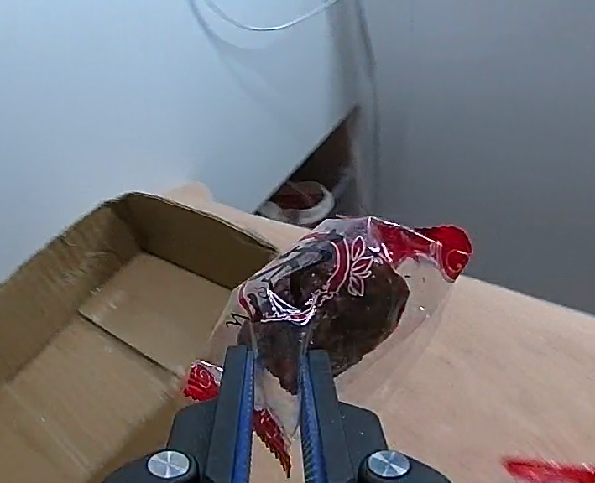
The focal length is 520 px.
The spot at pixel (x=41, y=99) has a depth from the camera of 14.4 inches.
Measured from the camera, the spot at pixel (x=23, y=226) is 15.0 inches away.
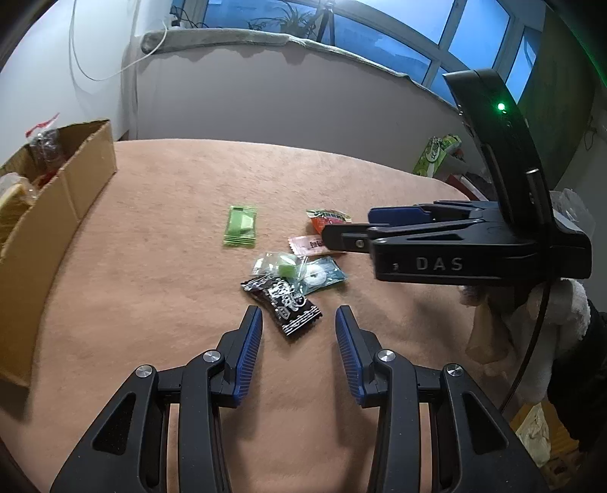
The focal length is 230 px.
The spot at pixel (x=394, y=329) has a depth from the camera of 6.2 inches.
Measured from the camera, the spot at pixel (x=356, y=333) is 3.5 inches away.
